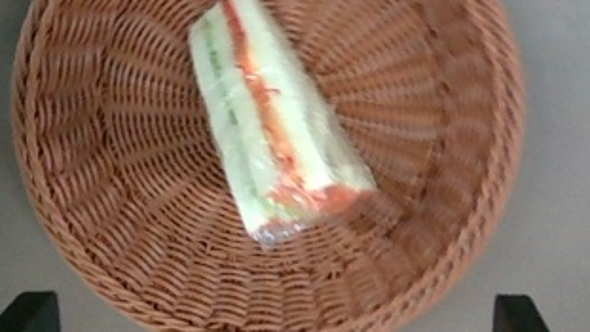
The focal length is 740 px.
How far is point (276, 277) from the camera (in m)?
0.467
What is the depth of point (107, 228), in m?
0.453
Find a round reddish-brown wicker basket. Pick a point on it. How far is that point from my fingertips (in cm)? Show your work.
Where the fingertips would meet: at (282, 304), depth ≈ 16.3 cm
Round reddish-brown wicker basket: at (105, 173), depth ≈ 46.5 cm
Forward = object depth - fingertip depth = 46.5 - 16.3 = 30.2 cm
Right of the fingertips ≈ -13.5 cm
Down from the fingertips ≈ 1.4 cm
Straight-line distance = sqrt(forward^2 + right^2 + down^2) = sqrt(30.2^2 + (-13.5)^2 + 1.4^2) = 33.1 cm
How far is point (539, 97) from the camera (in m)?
0.468
